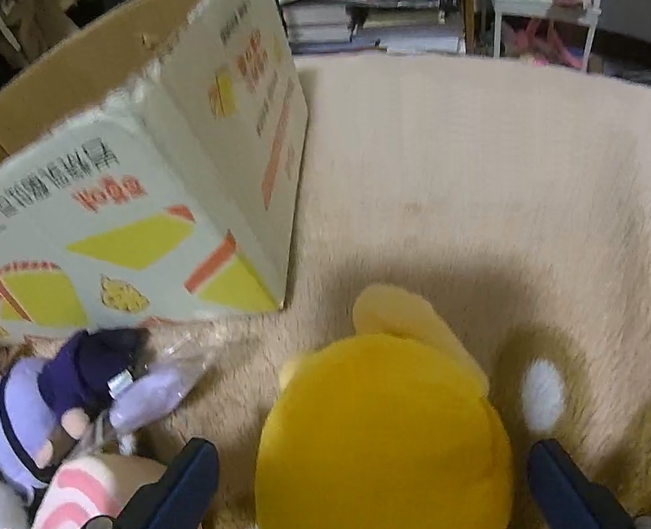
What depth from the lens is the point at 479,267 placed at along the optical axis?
164mm

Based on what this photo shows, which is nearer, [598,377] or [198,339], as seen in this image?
[598,377]

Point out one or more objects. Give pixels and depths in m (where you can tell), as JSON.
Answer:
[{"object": "wire rack", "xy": [550, 8]}, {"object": "pink swirl roll plush", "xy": [78, 504], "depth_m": 0.099}, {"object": "round yellow plush", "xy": [382, 472], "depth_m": 0.098}]

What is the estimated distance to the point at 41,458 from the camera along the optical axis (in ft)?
0.418

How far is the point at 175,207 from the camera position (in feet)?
0.359

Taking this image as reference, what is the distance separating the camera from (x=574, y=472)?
2.92 inches

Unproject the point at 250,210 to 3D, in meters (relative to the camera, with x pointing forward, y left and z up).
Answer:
(0.144, 0.027, 0.020)

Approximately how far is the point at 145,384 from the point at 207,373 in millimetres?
38

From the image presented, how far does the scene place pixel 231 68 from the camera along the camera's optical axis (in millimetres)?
130

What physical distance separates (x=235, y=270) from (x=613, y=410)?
15.4 centimetres

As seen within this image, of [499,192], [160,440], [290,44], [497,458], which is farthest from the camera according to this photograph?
[290,44]

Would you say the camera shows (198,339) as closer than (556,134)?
Yes

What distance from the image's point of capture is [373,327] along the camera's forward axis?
0.129 metres

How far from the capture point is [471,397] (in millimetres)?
103

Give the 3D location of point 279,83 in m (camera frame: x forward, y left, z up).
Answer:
(0.186, 0.025, 0.092)

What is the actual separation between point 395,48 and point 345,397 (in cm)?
90.6

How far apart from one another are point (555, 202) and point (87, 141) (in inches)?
7.55

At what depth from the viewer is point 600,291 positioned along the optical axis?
0.471 feet
